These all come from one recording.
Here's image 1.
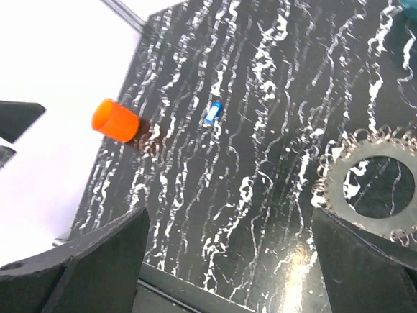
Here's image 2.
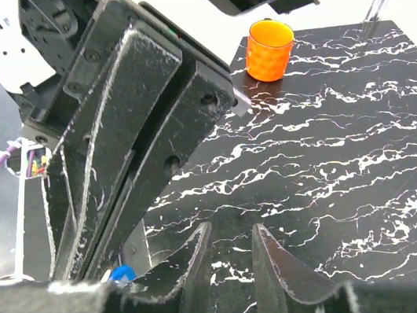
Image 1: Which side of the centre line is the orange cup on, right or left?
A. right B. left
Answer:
B.
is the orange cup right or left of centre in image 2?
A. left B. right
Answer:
B.
